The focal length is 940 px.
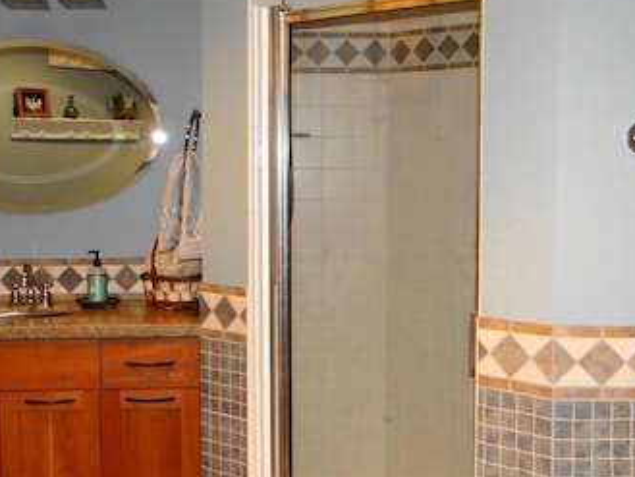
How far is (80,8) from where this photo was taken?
11.3 ft

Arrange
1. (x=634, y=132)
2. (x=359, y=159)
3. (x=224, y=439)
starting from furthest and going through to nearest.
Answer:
(x=359, y=159), (x=224, y=439), (x=634, y=132)

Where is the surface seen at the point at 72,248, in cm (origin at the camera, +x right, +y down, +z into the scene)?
(-92, 4, 350)

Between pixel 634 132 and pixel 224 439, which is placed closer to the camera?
pixel 634 132

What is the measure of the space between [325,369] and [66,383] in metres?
0.83

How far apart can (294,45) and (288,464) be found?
1.19 metres

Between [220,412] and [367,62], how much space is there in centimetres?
119

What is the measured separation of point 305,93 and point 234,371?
33.8 inches

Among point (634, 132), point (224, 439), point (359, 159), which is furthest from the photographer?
point (359, 159)

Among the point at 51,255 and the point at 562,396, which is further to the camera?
the point at 51,255

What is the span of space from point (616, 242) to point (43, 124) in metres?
2.19

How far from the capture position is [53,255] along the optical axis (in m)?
3.50

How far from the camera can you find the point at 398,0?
238 centimetres

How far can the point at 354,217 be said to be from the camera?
3.25 meters

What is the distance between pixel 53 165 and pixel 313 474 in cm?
146

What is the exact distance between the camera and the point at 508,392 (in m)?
2.16

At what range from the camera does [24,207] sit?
11.4 feet

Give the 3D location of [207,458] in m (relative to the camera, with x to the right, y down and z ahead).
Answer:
(-0.32, 0.64, 2.76)

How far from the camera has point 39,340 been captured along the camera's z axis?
293cm

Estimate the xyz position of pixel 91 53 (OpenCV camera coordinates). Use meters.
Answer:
(-0.83, -0.68, 3.44)

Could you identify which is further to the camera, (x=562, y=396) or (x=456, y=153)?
(x=456, y=153)

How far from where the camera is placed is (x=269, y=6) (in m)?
2.59

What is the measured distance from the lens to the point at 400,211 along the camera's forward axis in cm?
322
